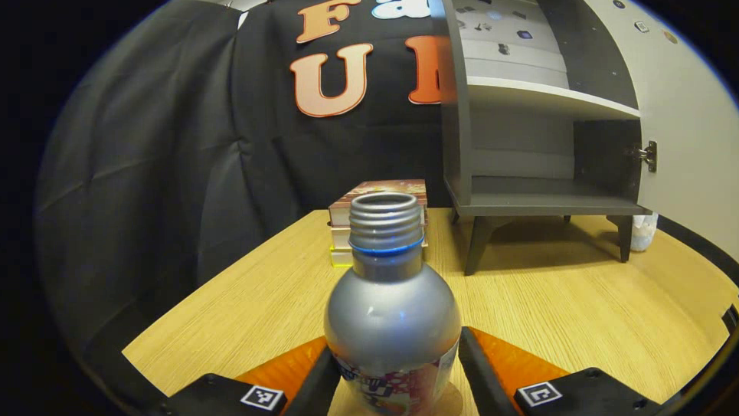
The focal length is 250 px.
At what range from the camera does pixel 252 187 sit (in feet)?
2.916

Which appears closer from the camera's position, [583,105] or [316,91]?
[583,105]

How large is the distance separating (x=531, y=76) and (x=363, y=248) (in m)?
0.689

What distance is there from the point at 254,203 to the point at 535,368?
3.306 feet

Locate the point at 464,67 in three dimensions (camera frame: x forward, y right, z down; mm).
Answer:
(257, 117, -215)

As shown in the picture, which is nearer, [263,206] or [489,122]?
[489,122]

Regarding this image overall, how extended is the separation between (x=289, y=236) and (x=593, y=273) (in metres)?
0.708

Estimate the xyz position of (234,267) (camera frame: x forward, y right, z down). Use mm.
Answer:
(457, -295, 137)

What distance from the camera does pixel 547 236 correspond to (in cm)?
45.1

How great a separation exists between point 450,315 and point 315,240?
1.717 ft

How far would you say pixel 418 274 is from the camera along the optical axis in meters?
0.101

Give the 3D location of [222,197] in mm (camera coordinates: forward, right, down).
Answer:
(798, -552, -57)

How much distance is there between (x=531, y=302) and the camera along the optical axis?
26.7cm

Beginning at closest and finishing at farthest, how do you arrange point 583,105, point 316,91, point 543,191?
1. point 583,105
2. point 543,191
3. point 316,91

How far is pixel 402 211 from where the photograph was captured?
9.1 cm

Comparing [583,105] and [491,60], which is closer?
[583,105]

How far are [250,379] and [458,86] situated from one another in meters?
0.372

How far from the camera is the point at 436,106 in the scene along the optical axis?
688 millimetres

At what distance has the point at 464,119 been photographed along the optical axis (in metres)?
0.282

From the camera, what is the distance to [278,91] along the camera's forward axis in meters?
0.819

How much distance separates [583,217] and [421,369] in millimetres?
762

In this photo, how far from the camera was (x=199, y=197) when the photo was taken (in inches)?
28.24

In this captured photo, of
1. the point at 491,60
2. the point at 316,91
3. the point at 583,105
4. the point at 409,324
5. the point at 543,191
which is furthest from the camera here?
the point at 316,91
